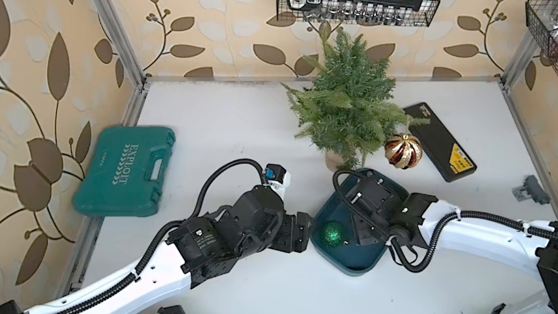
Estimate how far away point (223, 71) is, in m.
1.249
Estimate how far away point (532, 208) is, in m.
0.956
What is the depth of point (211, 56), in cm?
121.2
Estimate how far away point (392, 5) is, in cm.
87.8
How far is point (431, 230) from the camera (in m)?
0.582
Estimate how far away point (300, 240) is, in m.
0.675
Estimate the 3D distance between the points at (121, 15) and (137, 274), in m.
0.838
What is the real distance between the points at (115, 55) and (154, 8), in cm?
19.9
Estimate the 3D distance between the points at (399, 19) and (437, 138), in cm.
36.6
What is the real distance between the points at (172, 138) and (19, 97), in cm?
37.2
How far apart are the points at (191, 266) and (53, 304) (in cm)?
15.6
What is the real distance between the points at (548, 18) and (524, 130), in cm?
42.6
